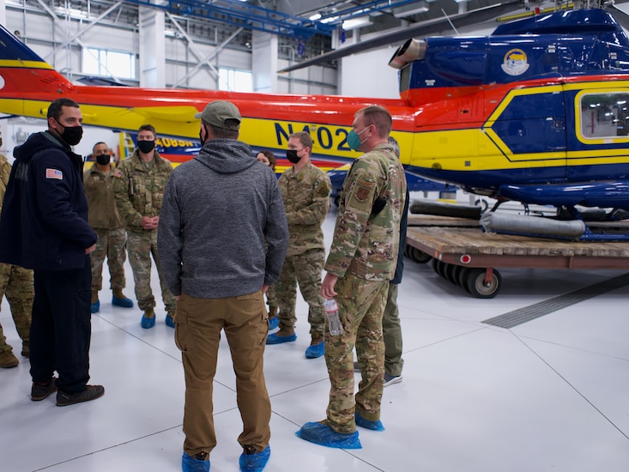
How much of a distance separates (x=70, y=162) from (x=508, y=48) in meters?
5.37

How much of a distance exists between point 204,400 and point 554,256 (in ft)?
15.3

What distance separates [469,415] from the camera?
2.97 metres

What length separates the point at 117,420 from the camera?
278 centimetres

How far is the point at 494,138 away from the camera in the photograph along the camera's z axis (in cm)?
611

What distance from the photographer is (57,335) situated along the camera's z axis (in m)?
2.86

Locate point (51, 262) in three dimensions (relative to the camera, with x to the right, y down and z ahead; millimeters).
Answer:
(-1461, 145, 2705)

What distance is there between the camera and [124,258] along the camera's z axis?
5144 mm

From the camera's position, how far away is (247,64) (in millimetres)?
21948

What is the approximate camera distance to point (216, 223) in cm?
212

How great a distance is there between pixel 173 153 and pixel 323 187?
1049 cm

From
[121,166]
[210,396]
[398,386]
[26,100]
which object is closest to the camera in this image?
[210,396]

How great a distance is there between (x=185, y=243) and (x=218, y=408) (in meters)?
1.25

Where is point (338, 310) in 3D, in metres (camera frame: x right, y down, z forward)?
(0.12, 0.38, 2.54)

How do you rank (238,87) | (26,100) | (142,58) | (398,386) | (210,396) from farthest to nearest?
(238,87), (142,58), (26,100), (398,386), (210,396)

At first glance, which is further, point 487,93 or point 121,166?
point 487,93

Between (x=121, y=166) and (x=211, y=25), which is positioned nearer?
(x=121, y=166)

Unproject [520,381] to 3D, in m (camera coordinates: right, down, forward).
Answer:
(1.43, 1.01, 3.46)

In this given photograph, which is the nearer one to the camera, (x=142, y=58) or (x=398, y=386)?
(x=398, y=386)

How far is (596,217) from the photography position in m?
7.91

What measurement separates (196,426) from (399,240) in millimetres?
1471

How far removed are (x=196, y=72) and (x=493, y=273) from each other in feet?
57.6

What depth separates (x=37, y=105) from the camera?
5.83m
